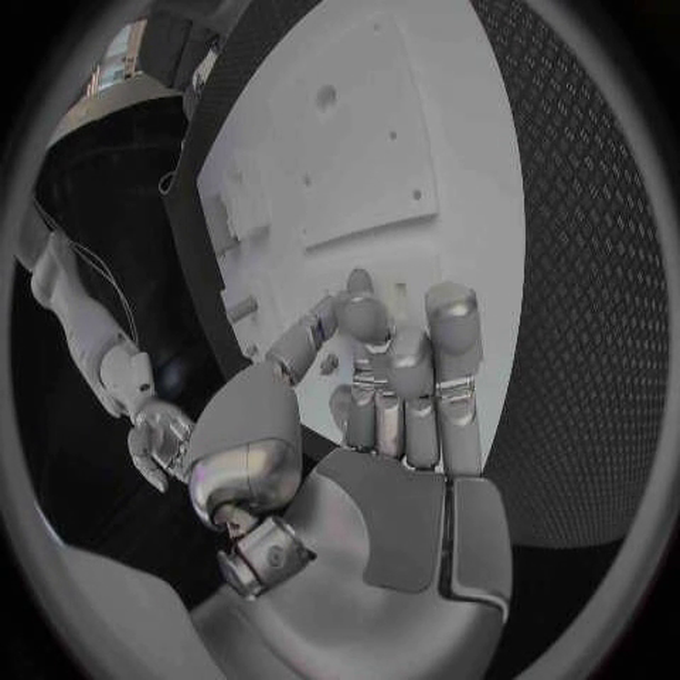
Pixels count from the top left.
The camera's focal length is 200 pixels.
**How far does the board @ (356, 143) lie from the point of view of this shot?**
96 mm

**closer one? the point at (193, 376) / the point at (488, 224)**
the point at (488, 224)

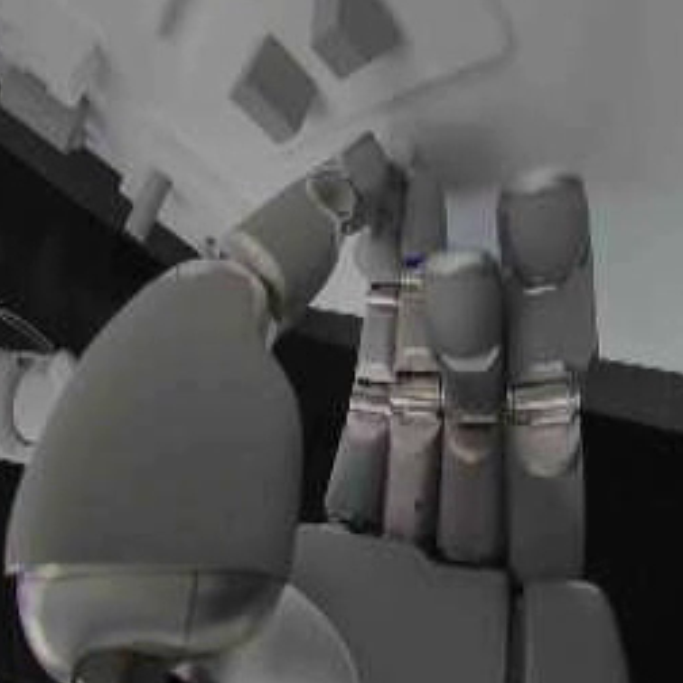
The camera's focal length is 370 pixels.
**How far does the point at (239, 58) lie from the point of view of this shot?**
106 mm

**closer one? the point at (640, 310) / the point at (147, 131)**
the point at (640, 310)

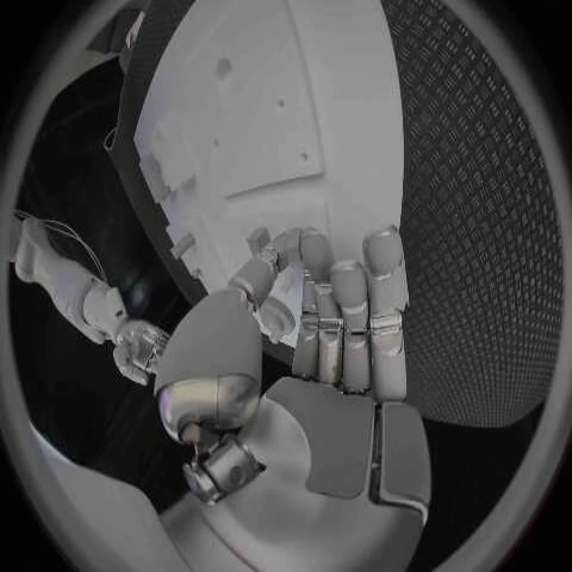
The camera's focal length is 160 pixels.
**How far does the point at (205, 151) lie from the point of view of this shot?**
128 mm

**closer one? the point at (390, 188) / the point at (410, 355)**
the point at (390, 188)

